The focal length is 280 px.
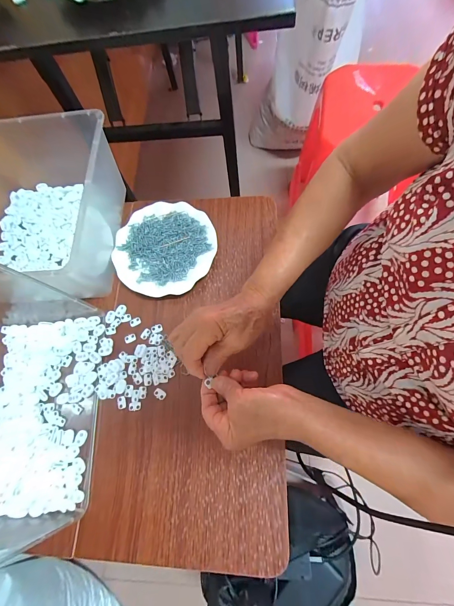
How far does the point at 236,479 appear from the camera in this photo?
391mm

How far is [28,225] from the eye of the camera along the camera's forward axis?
569 millimetres

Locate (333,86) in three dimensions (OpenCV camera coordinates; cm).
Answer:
(27.6, -56.3, 72.5)

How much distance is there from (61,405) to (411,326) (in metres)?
0.48

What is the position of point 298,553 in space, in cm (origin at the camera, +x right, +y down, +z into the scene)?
(12.1, 42.6, 47.5)

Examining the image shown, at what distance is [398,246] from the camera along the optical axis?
9.55 inches

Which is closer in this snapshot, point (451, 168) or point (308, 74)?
point (451, 168)

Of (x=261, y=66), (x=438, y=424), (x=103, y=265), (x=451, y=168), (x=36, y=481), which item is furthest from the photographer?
(x=261, y=66)

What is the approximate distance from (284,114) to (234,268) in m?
0.97

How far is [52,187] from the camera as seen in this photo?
23.18 inches

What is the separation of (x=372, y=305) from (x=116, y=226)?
47.0 centimetres

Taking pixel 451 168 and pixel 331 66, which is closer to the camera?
pixel 451 168

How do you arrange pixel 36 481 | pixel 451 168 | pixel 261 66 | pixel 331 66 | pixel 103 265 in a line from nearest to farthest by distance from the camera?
1. pixel 451 168
2. pixel 36 481
3. pixel 103 265
4. pixel 331 66
5. pixel 261 66

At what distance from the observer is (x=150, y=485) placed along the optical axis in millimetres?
404

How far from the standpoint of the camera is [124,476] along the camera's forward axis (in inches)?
16.09

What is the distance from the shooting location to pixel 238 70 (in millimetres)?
1426

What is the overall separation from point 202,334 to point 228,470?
0.754ft

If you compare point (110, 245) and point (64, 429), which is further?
point (110, 245)

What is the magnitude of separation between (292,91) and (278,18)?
77.8 centimetres

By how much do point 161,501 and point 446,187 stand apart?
48.5 centimetres

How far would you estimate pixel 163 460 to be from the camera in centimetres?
41.0

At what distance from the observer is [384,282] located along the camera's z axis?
0.899 feet

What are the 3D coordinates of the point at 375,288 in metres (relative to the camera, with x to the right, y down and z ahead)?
(0.159, -0.015, 0.299)
